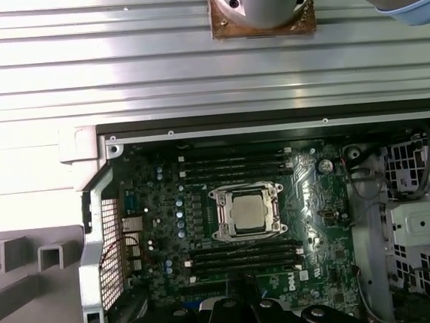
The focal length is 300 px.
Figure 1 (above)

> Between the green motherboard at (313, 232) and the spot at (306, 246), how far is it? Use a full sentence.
The distance from the spot at (306, 246) to the green motherboard at (313, 232) is 21mm.
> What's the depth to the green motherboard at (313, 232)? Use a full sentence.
The range from the camera to the green motherboard at (313, 232) is 399mm.
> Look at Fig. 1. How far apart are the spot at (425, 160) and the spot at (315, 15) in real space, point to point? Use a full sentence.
distance from the spot at (425, 160) to the spot at (315, 15) is roughly 265mm
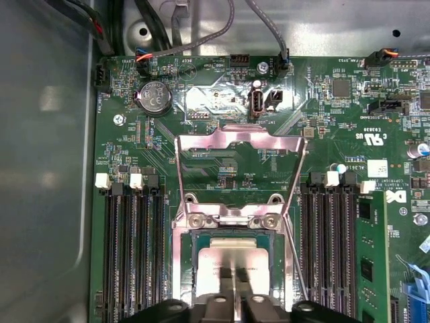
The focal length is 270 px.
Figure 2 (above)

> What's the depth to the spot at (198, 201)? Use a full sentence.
The z-distance from the camera to the spot at (198, 201) is 170mm.
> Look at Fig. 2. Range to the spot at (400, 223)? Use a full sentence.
Looking through the camera, the spot at (400, 223) is about 169mm away.
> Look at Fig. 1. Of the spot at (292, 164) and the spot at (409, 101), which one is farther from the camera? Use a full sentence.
For the spot at (409, 101) versus the spot at (292, 164), the deeper object is the spot at (292, 164).
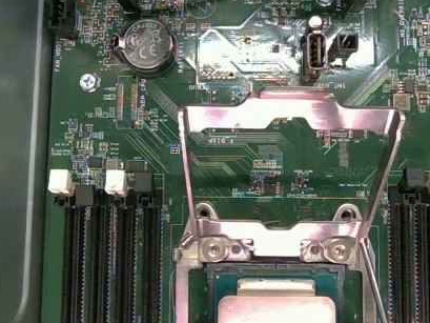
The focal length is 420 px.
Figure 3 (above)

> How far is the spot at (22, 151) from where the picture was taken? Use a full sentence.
The depth of the spot at (22, 151) is 157mm.
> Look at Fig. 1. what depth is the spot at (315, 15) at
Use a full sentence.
The distance from the camera to the spot at (315, 15) is 449mm.
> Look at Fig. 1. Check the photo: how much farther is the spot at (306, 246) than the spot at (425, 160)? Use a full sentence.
Subtracting the depth of the spot at (425, 160) from that of the spot at (306, 246) gives 64mm.
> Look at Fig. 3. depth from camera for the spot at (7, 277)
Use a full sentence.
The camera sees the spot at (7, 277) at a depth of 149mm.
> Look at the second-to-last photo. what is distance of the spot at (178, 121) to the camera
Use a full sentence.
The z-distance from the camera to the spot at (178, 121) is 175mm.
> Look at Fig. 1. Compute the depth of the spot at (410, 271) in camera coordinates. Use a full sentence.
The distance from the camera to the spot at (410, 271) is 356mm.
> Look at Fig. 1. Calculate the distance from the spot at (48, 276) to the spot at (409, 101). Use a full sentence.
The vector from the spot at (48, 276) to the spot at (409, 101) has a length of 472mm.
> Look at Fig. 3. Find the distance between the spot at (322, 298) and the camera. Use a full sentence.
Measured from the camera, the spot at (322, 298) is 147mm away.
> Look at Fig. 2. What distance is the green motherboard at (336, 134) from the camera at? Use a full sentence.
From where the picture was taken, the green motherboard at (336, 134) is about 173mm away.
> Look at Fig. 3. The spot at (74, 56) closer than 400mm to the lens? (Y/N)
Y.
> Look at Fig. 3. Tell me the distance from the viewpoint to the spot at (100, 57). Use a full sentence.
The range from the camera to the spot at (100, 57) is 170mm.
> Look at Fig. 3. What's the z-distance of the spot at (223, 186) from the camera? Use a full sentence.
The distance from the camera to the spot at (223, 186) is 163mm.
